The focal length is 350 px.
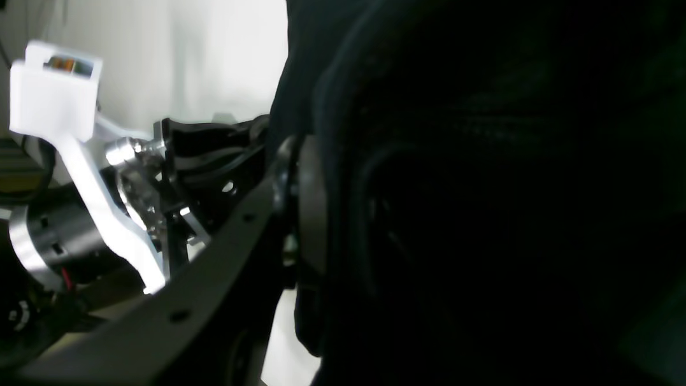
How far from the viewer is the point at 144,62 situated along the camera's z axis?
1.063ft

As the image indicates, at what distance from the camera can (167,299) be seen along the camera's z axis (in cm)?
6.1

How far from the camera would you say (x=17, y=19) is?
1.625 feet

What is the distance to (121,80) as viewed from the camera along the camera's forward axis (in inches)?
13.73

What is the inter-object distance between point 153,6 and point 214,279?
0.338m

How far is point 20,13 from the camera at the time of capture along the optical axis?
0.486 meters

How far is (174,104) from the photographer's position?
0.304 meters

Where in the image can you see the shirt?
[499,188]

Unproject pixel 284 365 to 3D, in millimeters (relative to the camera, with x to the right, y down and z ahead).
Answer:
(-44, 129, 259)

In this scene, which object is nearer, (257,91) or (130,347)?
(130,347)

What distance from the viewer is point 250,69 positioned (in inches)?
9.88

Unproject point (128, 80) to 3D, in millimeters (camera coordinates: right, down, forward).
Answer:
(-213, -112, 341)

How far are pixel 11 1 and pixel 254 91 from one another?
542 mm

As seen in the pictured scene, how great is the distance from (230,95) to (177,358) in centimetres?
24.5

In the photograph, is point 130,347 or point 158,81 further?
point 158,81

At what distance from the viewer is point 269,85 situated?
0.797 feet

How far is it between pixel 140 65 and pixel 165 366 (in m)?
0.359
